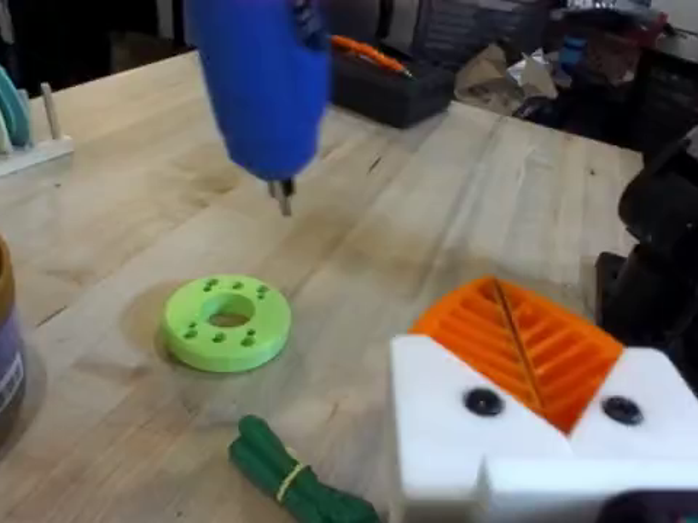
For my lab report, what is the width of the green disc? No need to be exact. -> 87 mm
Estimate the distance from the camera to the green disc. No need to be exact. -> 408 mm
